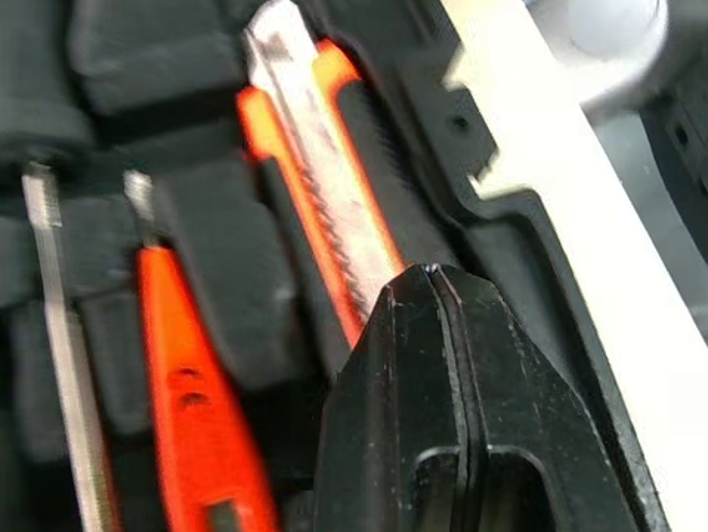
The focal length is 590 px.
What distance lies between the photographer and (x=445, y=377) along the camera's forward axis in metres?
0.066

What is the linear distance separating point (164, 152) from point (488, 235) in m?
0.077

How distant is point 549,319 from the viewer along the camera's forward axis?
0.375 ft

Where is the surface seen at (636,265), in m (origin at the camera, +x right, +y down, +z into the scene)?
(0.071, 0.000, 0.143)

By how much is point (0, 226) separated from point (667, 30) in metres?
0.320

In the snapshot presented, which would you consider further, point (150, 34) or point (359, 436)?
point (150, 34)

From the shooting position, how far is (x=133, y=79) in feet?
0.430

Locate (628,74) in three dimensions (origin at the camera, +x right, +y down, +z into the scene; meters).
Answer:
(0.153, -0.107, 0.313)

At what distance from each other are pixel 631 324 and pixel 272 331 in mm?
86

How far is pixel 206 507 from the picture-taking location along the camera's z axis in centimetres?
10.1

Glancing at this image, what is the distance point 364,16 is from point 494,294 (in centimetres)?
8.4

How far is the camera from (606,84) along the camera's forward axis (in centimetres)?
31.9

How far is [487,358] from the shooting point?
0.224 feet

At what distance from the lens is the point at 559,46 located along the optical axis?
1.077 feet

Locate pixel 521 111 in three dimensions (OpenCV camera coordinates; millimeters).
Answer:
(46, -42, 157)

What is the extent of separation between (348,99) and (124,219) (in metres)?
0.052

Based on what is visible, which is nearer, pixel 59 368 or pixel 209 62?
pixel 59 368

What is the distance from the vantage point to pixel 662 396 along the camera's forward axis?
0.433 ft

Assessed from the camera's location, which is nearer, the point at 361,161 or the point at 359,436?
the point at 359,436

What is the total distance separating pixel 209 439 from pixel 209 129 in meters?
0.074

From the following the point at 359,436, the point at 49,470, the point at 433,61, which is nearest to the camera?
the point at 359,436

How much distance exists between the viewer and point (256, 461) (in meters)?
0.108

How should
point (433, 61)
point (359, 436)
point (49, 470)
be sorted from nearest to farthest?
1. point (359, 436)
2. point (49, 470)
3. point (433, 61)
